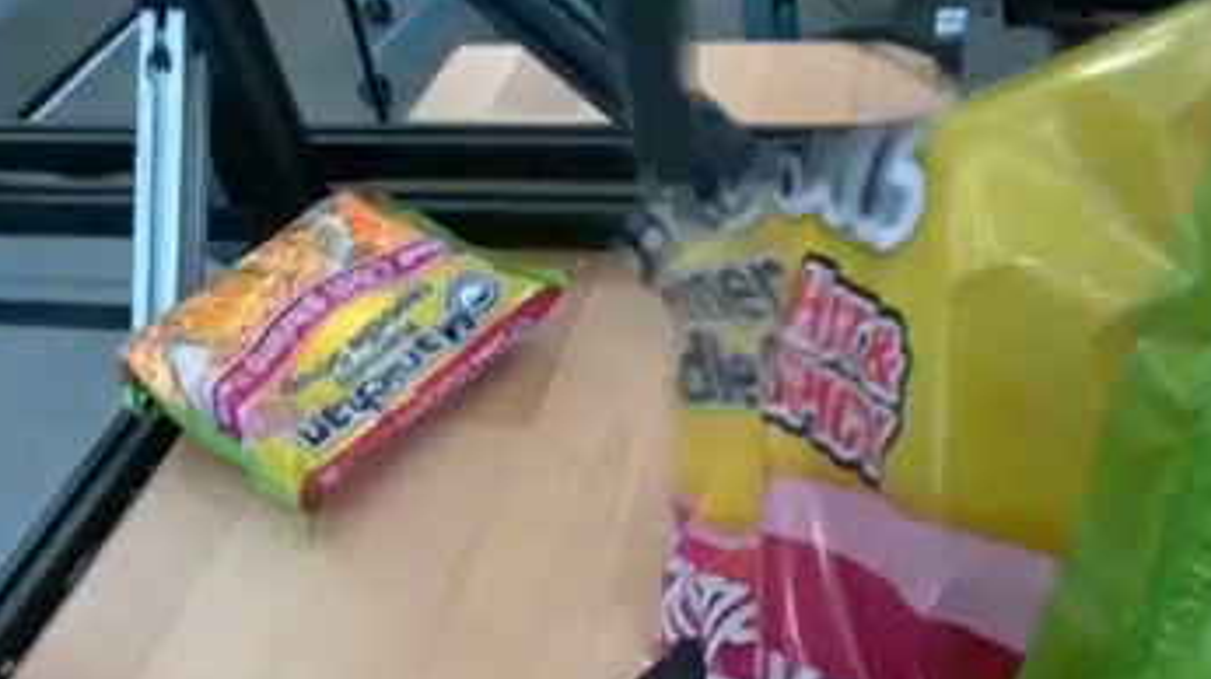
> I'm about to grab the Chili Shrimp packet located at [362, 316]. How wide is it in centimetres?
11.8
